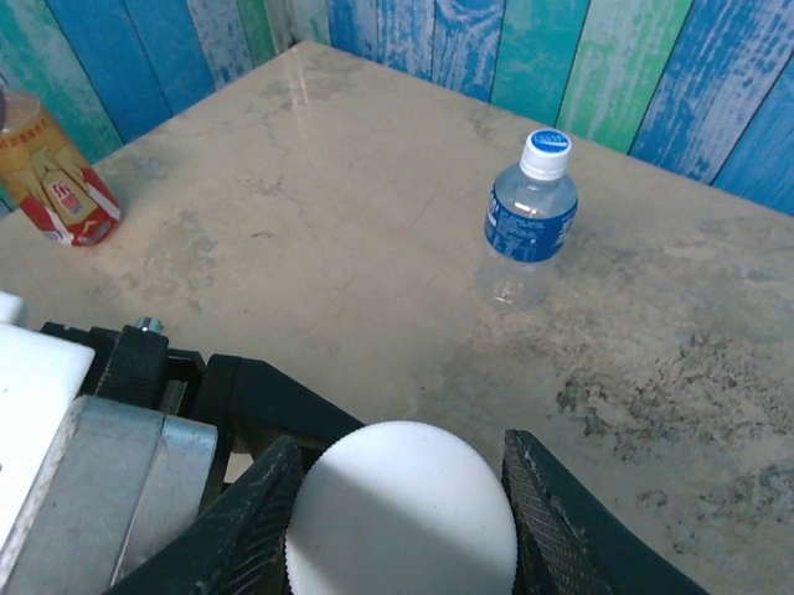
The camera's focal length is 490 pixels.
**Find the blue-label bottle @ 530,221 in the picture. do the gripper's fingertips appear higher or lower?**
Lower

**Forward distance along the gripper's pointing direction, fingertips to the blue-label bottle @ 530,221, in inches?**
10.1 in

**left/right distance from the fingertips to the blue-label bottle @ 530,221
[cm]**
Right: 8.8 cm

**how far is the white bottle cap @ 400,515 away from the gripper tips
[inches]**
0.6 in

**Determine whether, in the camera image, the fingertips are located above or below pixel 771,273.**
Below

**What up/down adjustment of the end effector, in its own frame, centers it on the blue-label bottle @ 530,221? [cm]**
Down: 3.9 cm

